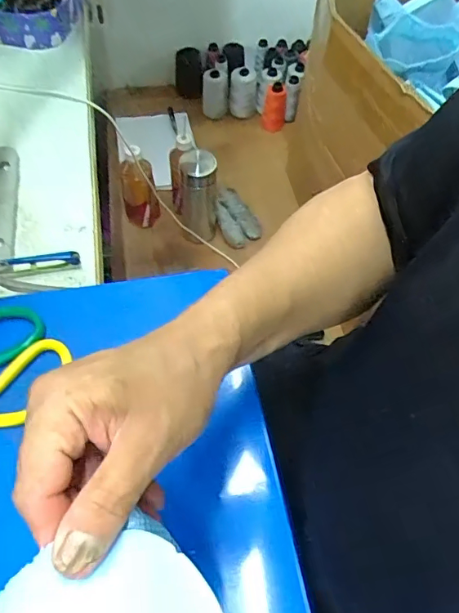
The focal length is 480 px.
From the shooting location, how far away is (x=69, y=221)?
3.074 feet

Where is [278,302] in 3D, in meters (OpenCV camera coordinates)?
(0.030, -0.002, 0.288)

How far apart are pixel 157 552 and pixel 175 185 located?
2.983ft

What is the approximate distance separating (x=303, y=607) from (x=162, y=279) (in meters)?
0.299

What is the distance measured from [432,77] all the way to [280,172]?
537 mm

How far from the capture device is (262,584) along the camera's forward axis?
357 mm

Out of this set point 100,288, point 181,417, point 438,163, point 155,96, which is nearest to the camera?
point 181,417

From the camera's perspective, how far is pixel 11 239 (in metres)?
0.500

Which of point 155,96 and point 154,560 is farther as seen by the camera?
point 155,96

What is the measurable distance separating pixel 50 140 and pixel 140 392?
0.649 m

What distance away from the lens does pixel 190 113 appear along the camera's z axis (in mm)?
1199

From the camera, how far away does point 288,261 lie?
308mm

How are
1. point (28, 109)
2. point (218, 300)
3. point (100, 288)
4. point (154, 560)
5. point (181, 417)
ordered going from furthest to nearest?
point (28, 109) > point (100, 288) > point (218, 300) > point (181, 417) > point (154, 560)

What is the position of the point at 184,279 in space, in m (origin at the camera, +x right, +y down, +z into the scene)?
(-0.044, -0.026, 0.464)

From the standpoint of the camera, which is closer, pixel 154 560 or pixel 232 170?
pixel 154 560

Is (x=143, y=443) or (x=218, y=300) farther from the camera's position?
(x=218, y=300)

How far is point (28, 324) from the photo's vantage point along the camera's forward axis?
426mm

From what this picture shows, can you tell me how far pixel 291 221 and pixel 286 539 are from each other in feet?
0.802

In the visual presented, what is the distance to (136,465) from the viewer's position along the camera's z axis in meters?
0.202

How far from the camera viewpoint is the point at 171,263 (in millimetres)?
1001

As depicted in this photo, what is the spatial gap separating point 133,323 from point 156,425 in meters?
0.246

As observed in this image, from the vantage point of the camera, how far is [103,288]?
0.457 metres

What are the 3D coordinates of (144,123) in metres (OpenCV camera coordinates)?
(-0.208, -0.451, 1.170)
